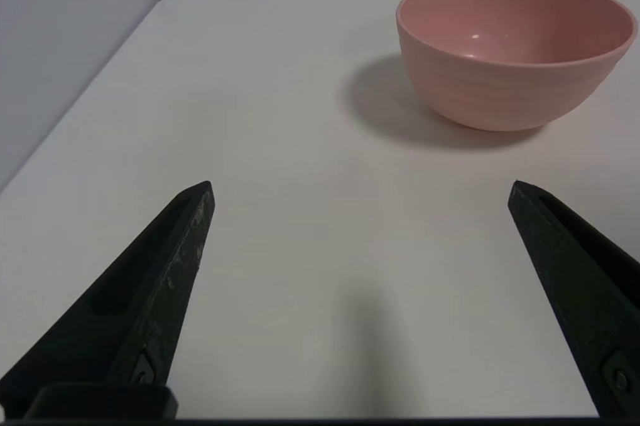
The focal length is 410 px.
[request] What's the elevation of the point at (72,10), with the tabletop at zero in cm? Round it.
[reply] 6 cm.
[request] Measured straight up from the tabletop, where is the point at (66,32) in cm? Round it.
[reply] 5 cm.
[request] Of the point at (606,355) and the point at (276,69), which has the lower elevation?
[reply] The point at (276,69).
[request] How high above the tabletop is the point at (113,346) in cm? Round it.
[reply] 12 cm.
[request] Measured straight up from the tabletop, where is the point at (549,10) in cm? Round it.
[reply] 6 cm.
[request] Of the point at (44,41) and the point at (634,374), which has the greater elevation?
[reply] The point at (634,374).
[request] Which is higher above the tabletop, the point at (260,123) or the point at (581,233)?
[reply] The point at (581,233).
